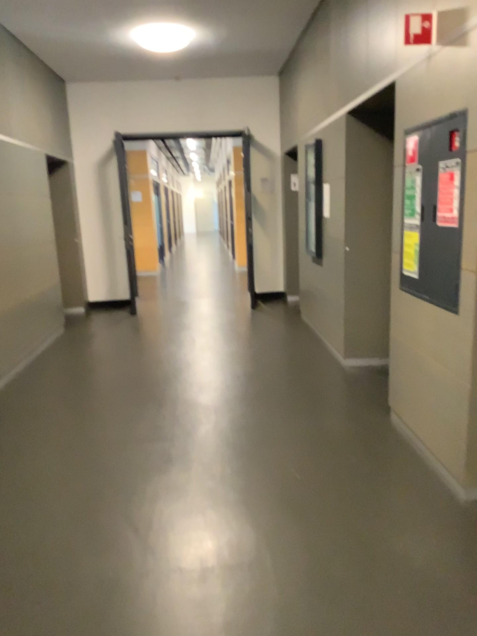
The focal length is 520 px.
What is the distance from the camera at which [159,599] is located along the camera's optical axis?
1.96 metres

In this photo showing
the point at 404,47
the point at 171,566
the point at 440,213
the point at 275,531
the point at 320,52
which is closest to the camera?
the point at 171,566

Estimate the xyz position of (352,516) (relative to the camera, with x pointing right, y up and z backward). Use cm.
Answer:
(52, -92, -240)

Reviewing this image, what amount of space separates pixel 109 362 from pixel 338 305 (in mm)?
2199

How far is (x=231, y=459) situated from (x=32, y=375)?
2.53 m

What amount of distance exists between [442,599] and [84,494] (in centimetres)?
173

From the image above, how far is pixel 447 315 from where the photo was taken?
2488 mm

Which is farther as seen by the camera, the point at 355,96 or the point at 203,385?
the point at 203,385

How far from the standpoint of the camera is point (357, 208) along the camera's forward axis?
4.26m

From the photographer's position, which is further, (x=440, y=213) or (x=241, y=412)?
(x=241, y=412)

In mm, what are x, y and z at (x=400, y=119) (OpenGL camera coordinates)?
(921, 1129, -2992)

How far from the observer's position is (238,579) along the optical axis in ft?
6.70

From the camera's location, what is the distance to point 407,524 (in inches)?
91.4

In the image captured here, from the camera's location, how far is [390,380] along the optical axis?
3428 mm

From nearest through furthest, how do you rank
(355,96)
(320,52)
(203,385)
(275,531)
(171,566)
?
(171,566) → (275,531) → (355,96) → (203,385) → (320,52)

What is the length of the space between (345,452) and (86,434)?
1.65 meters

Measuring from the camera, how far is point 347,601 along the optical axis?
75.0 inches

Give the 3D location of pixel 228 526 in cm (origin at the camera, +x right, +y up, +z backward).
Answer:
(-5, -96, -237)

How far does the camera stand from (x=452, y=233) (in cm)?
240

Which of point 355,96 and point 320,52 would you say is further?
point 320,52

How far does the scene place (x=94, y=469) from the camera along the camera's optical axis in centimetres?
293

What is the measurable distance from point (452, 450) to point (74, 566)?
5.91ft

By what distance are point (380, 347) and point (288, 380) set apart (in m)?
0.86
